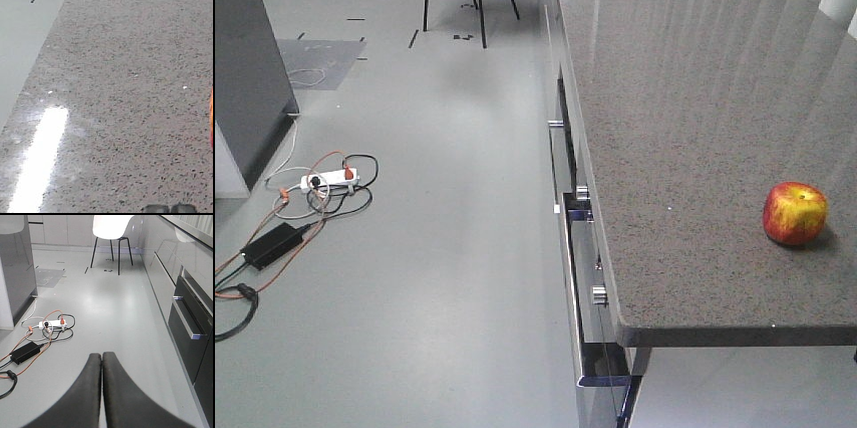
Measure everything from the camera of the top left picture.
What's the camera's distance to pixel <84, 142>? approximately 0.420 m
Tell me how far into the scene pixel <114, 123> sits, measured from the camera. approximately 0.438 m
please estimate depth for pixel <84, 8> approximately 0.687 m
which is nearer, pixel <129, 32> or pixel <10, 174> pixel <10, 174>
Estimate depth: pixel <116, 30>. approximately 0.612 m
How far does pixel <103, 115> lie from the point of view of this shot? approximately 0.452 m
